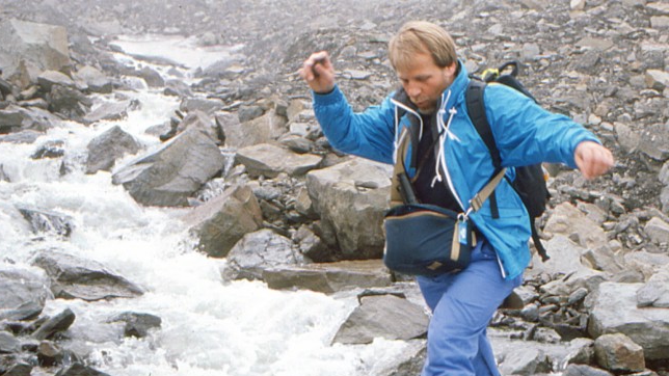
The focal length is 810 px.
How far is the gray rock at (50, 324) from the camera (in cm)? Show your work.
Opposite edges: (32, 337), (75, 314)
Real size ~ 43.3 cm
Size in the image = sqrt((75 - 32)**2 + (337 - 314)**2) = 49 px
Depth = focal length * real size / size in the image = 810 * 43.3 / 49 = 715.8 cm
